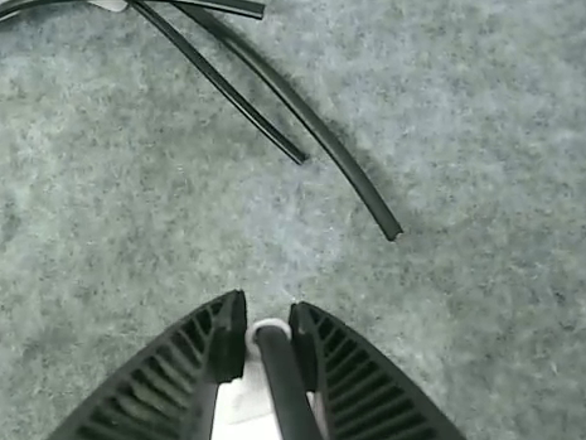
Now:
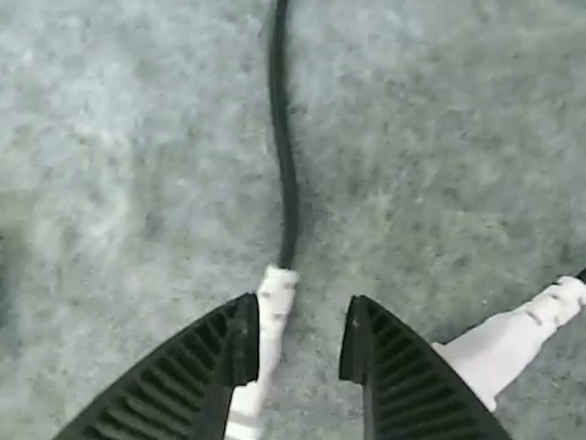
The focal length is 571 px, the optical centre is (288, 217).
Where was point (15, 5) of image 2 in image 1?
[352, 261]
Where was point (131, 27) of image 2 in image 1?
[438, 273]
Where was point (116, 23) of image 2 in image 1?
[427, 271]
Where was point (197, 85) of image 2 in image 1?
[493, 316]
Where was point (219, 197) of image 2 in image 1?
[517, 410]
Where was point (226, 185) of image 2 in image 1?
[522, 400]
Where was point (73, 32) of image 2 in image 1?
[394, 278]
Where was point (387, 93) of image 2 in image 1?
out of view
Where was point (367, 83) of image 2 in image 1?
out of view
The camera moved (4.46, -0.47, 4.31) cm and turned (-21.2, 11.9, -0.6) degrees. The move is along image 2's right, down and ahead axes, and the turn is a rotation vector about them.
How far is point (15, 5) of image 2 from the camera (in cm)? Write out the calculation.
Same point in image 1: (352, 261)
Lens distortion: small
Corrected for the turn = (352, 261) rotated by (21.2, -11.9, 0.6) degrees = (232, 44)
Disparity in x = 232 - 15 = 217 px
Pixels from centre = 232 - 288 = -56 px
Depth = (focal length * move right - pixels from centre * move ahead) / disparity = (571 * 4.46 - (-56) * 4.31) / 217 = (2546.66 - (-241.36)) / 217 = 2788.02 / 217 = 12.8 cm
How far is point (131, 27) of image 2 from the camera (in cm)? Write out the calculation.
Same point in image 1: (438, 273)
Lens distortion: small
Corrected for the turn = (438, 273) rotated by (21.2, -11.9, 0.6) degrees = (318, 59)
Disparity in x = 318 - 131 = 187 px
Pixels from centre = 318 - 288 = 30 px
Depth = (focal length * move right - pixels from centre * move ahead) / disparity = (571 * 4.46 - 30 * 4.31) / 187 = (2546.66 - 129.3) / 187 = 2417.36 / 187 = 12.9 cm
